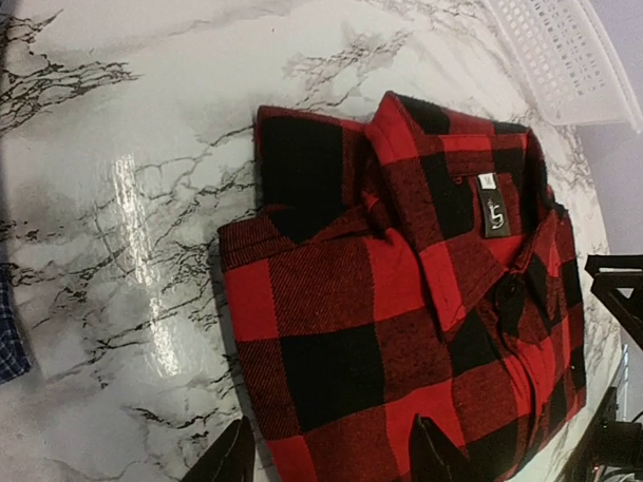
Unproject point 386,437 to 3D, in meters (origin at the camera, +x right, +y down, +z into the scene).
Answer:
(0.027, 0.082, 0.132)

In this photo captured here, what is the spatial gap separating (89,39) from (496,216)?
0.733 ft

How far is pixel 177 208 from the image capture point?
13.0 centimetres

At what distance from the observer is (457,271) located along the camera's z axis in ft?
0.505

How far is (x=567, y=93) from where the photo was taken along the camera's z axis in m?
0.290

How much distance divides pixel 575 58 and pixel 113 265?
411 mm

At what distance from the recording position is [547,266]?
192 mm

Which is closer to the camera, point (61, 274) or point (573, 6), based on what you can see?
point (61, 274)

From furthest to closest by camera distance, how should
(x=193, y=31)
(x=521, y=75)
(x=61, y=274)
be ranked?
(x=521, y=75) > (x=193, y=31) > (x=61, y=274)

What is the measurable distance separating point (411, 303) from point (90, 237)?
5.08 inches

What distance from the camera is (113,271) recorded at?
11.3cm

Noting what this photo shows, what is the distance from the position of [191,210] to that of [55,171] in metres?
0.058

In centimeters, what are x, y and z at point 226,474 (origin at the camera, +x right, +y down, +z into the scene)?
(-2.2, 5.3, 6.7)

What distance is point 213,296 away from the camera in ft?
0.431

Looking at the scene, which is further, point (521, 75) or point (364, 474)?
point (521, 75)

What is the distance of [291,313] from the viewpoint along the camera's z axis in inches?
4.76

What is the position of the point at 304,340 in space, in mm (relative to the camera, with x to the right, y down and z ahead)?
(-6, 35, 121)

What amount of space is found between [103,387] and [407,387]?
0.119 metres

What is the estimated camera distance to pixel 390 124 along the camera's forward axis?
0.495 ft

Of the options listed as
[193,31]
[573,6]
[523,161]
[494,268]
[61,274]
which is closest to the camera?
[61,274]

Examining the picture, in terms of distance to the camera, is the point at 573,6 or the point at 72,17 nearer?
the point at 72,17

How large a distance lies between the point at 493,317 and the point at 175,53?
0.686 feet

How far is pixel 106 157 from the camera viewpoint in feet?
0.386
